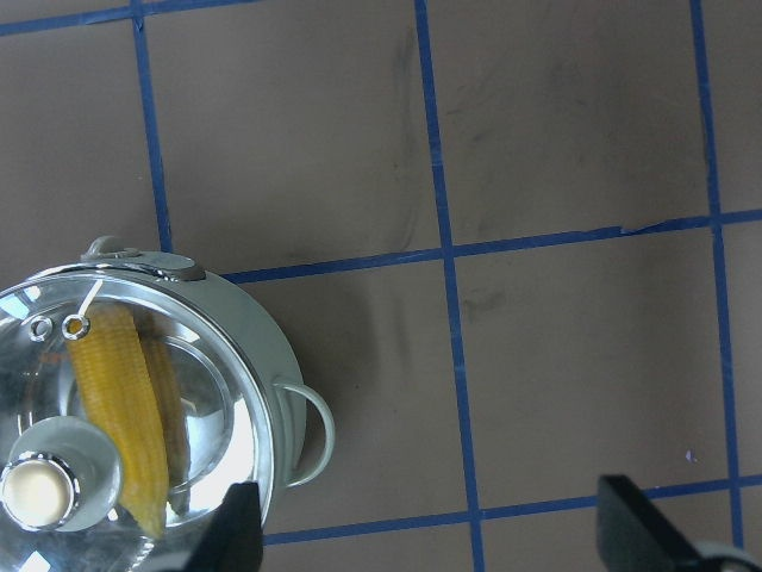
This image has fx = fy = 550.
**Distance of the lid located at (213,395) from the lens?**
approx. 44.3 centimeters

**How far to the side of the end effector does the lid located at (213,395) lie?**
15.0 centimeters to the left

